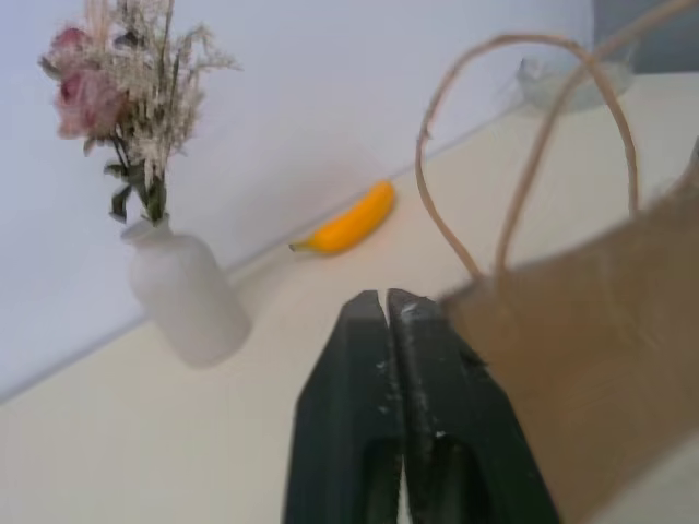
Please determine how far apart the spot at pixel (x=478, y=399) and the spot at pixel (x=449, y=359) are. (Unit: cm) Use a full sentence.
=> Between the spot at pixel (x=478, y=399) and the spot at pixel (x=449, y=359), the distance is 0.8 centimetres.
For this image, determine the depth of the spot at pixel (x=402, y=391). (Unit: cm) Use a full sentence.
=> The spot at pixel (x=402, y=391) appears at a camera distance of 6.9 centimetres.
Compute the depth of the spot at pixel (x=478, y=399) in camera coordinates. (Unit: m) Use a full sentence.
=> The distance from the camera to the spot at pixel (x=478, y=399) is 0.065 metres.
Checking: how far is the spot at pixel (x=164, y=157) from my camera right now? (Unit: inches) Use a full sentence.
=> The distance between the lens and the spot at pixel (x=164, y=157) is 12.9 inches.
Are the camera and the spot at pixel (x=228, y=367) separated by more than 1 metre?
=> No
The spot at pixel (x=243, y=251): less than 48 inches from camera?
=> Yes
